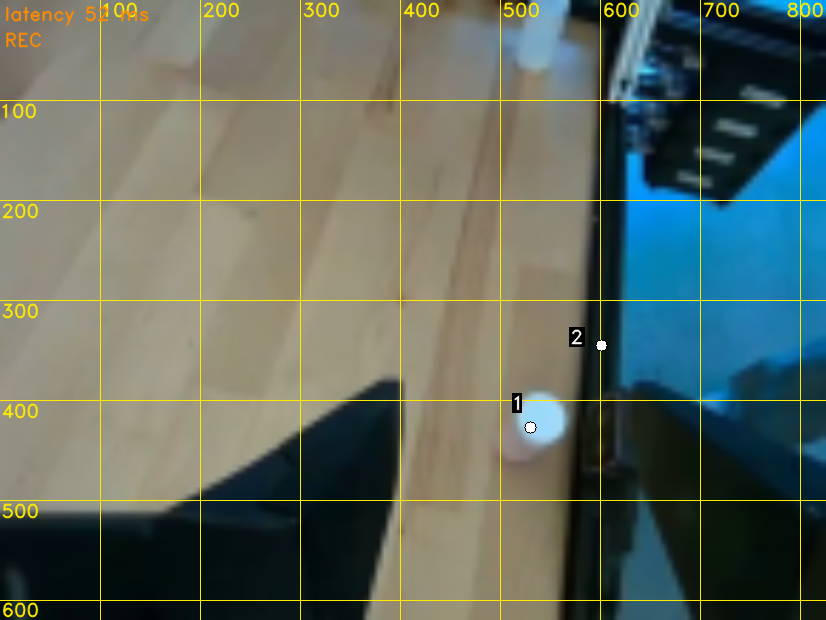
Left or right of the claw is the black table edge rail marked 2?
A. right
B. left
A
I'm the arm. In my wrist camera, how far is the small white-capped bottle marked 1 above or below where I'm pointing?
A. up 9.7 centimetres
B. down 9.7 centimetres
B
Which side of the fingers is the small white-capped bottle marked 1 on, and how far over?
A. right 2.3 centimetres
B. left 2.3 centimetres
A
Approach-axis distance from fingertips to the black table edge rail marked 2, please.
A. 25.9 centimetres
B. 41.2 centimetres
A
